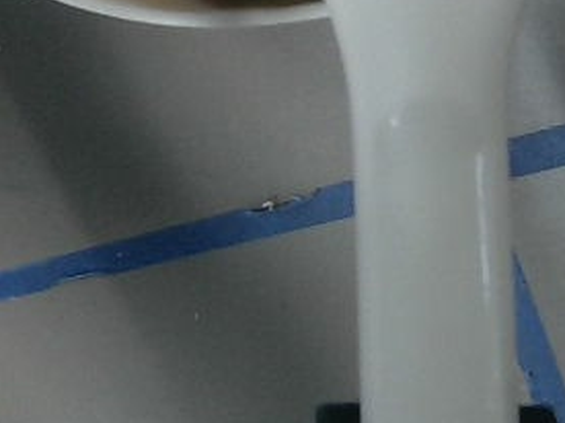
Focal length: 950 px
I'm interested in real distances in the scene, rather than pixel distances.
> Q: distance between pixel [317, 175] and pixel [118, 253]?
That's roughly 7.5 centimeters.
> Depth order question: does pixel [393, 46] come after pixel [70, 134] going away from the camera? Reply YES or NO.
NO
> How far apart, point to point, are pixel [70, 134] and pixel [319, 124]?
7.9 centimeters
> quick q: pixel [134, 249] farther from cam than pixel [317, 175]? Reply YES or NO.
YES
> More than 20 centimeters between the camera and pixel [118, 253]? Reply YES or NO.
YES
